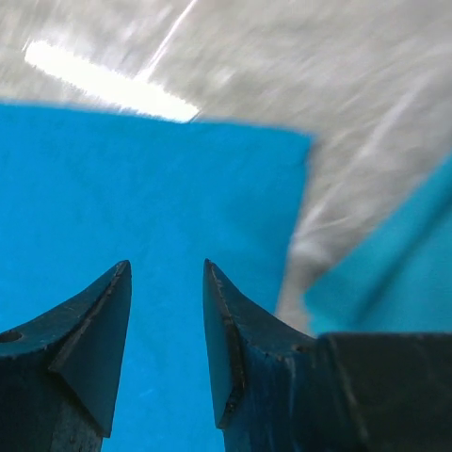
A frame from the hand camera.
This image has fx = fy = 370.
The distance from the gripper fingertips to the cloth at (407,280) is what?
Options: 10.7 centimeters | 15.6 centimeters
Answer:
10.7 centimeters
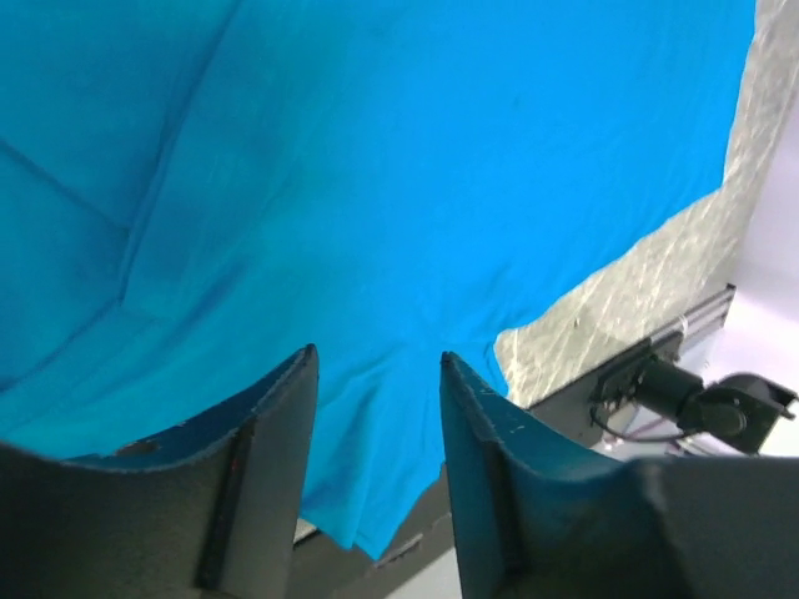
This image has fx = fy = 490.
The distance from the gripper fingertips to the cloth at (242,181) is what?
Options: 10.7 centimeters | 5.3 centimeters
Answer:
10.7 centimeters
